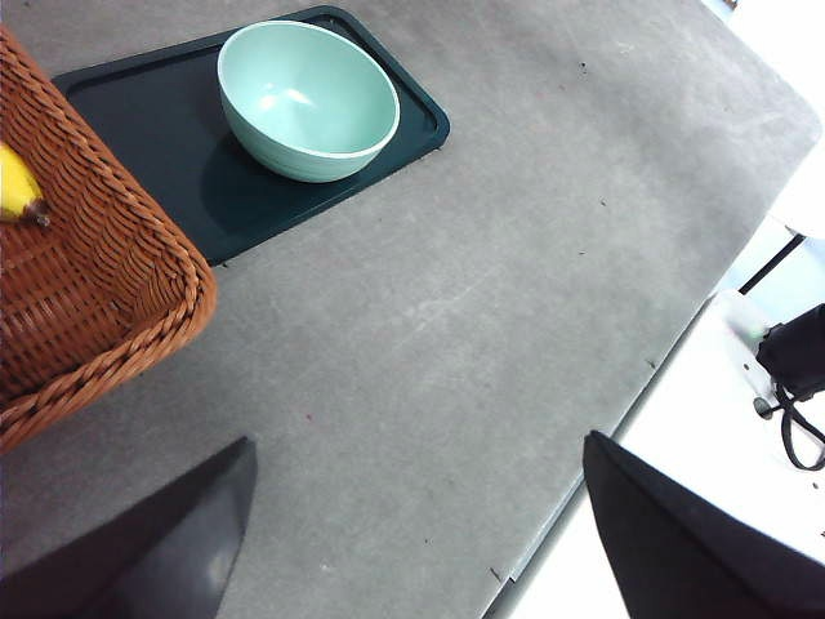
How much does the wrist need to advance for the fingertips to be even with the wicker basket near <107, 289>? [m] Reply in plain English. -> Projected onto the approach axis, the distance from the fingertips to the wicker basket near <107, 289> comes to 0.201 m.
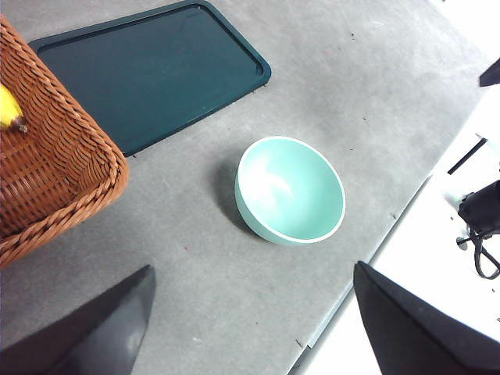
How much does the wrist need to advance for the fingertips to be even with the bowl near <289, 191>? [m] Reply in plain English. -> Projected onto the approach axis, the distance from the fingertips to the bowl near <289, 191> comes to 0.290 m.
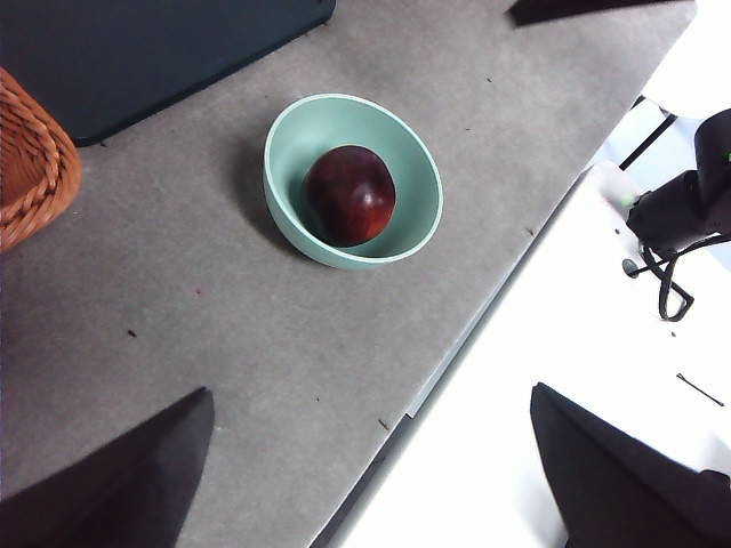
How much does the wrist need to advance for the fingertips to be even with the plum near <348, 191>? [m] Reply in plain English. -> Projected onto the approach axis, the distance from the fingertips to the plum near <348, 191> comes to 0.211 m.
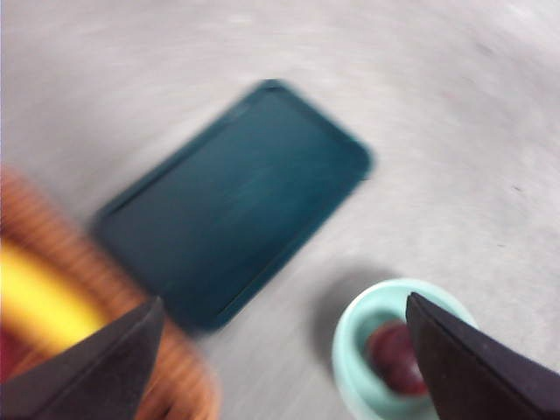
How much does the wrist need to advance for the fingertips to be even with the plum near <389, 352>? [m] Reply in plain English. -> Projected onto the approach axis, the distance from the fingertips to the plum near <389, 352> comes to 0.148 m.
